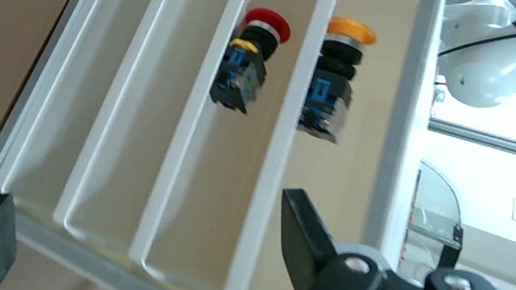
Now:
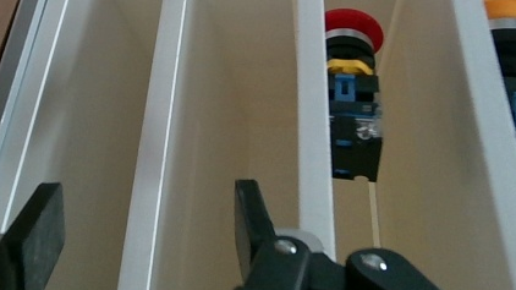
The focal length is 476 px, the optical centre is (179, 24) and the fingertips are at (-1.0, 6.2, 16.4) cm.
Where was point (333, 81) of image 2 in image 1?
[231, 51]
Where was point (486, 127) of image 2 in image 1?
[289, 93]
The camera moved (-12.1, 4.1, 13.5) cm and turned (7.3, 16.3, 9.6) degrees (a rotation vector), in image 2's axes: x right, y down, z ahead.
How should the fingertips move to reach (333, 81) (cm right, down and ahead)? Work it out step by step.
Match in image 1: (231, 51)
Lens distortion: small
Without the rotation = (231, 51) rotated by (-7.3, -16.3, -9.6) degrees = (104, 115)
Disparity in x = 104 - 333 = -229 px
Pixels from centre = 104 - 179 = -75 px
Depth = (focal length * move right - pixels from centre * move ahead) / disparity = (476 * (-12.1) - (-75) * 13.5) / (-229) = (-5759.6 - (-1012.5)) / (-229) = -4747.1 / (-229) = 20.7 cm
Right of the camera = (x - centre x) * depth / focal length = (333 - 179) * 20.7 / 476 = 6.7 cm
Down from the camera = (y - centre y) * depth / focal length = (81 - 24) * 20.7 / 476 = 2.5 cm
Offset = (right, down, depth) - fingertips = (6.7, 2.5, 20.7) - (-1.0, 6.2, 16.4) = (7.7, -3.7, 4.3) cm
Is that point where the fingertips would close? no
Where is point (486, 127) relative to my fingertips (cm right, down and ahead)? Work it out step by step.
Match in image 1: (289, 93)
Lens distortion: small
Without the rotation = (289, 93) rotated by (-7.3, -16.3, -9.6) degrees = (168, 146)
Disparity in x = 168 - 486 = -318 px
Pixels from centre = 168 - 179 = -11 px
Depth = (focal length * move right - pixels from centre * move ahead) / disparity = (476 * (-12.1) - (-11) * 13.5) / (-318) = (-5759.6 - (-148.5)) / (-318) = -5611.1 / (-318) = 17.6 cm
Right of the camera ≈ 11.5 cm
Down from the camera ≈ 3.9 cm
Offset = (right, down, depth) - fingertips = (11.5, 3.9, 17.6) - (-1.0, 6.2, 16.4) = (12.5, -2.3, 1.2) cm
Is that point where the fingertips would close? no
